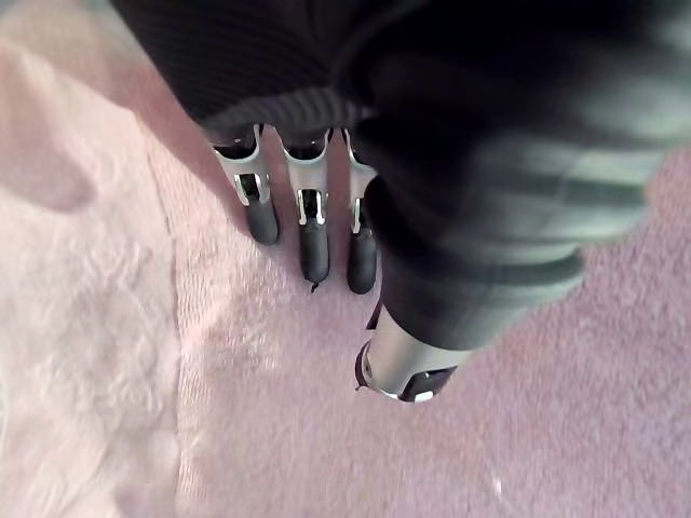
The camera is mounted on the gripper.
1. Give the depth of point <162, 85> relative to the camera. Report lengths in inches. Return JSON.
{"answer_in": 4.7}
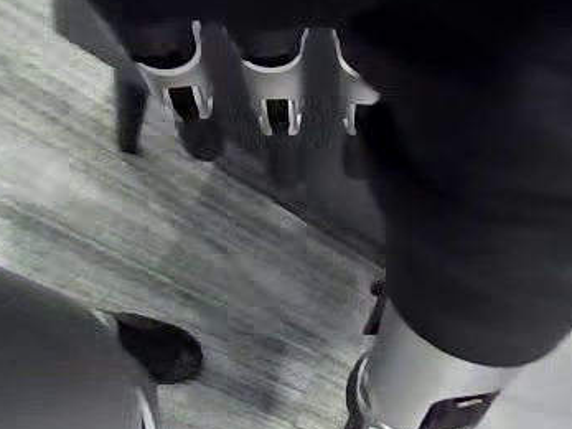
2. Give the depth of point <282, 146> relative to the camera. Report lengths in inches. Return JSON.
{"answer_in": 7.5}
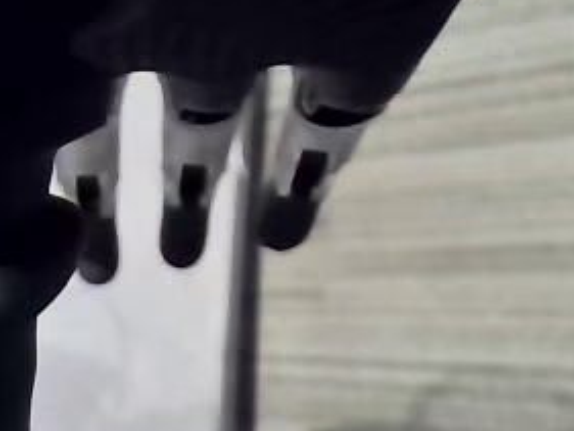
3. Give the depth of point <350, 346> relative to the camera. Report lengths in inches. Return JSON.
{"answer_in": 25.2}
